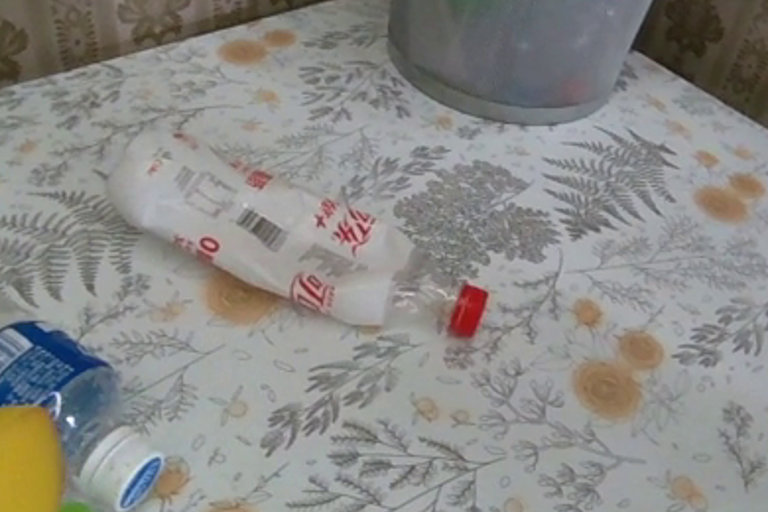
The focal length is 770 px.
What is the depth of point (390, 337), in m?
0.448
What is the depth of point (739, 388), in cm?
45.6
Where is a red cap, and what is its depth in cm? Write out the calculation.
Position in the image: (469, 308)
Opposite edges: (459, 337), (476, 287)
Apparent size = sqrt((476 - 459)^2 + (337 - 287)^2) = 53 px
Real size ≈ 3.0 cm
Depth = focal length * real size / apparent size = 770 * 3.0 / 53 = 43.6 cm
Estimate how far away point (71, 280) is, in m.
0.444
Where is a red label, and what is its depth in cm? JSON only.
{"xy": [308, 292], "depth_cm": 43.2}
